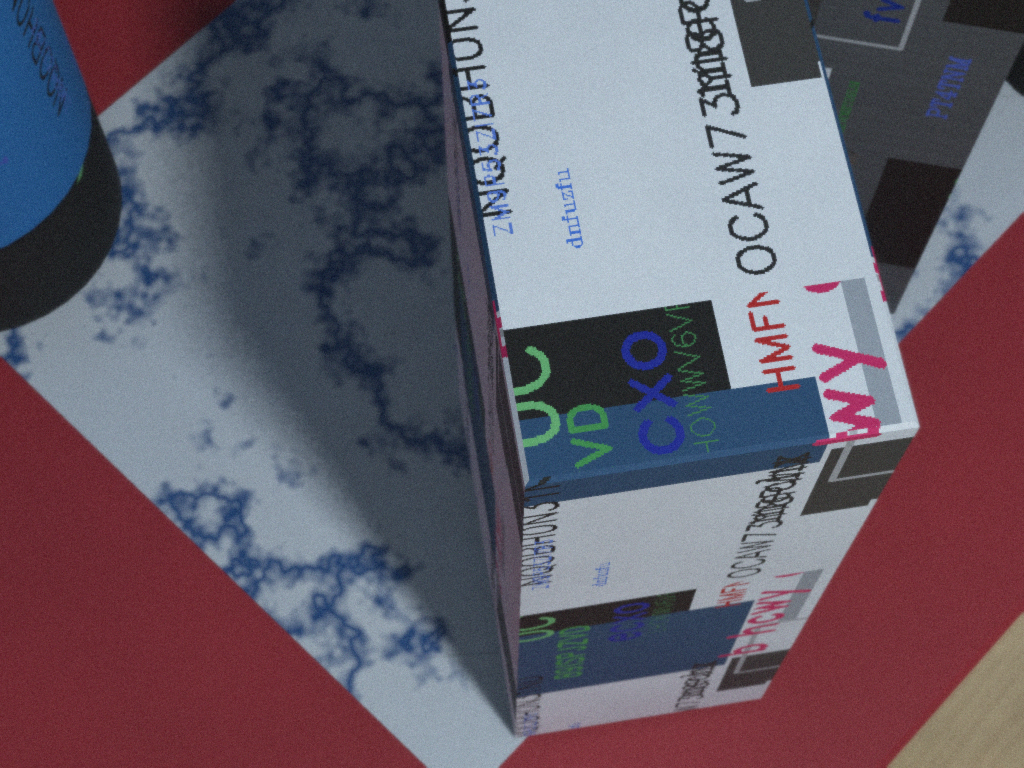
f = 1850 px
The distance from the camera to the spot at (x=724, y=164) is 30 cm.
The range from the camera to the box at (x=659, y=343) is 29 cm.
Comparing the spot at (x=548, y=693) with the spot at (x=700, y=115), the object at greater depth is the spot at (x=548, y=693).
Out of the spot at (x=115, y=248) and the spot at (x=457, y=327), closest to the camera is the spot at (x=457, y=327).
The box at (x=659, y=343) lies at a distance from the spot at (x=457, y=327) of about 15 cm.
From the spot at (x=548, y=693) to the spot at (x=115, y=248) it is 18 cm.
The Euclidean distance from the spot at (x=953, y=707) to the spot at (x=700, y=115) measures 107 cm.
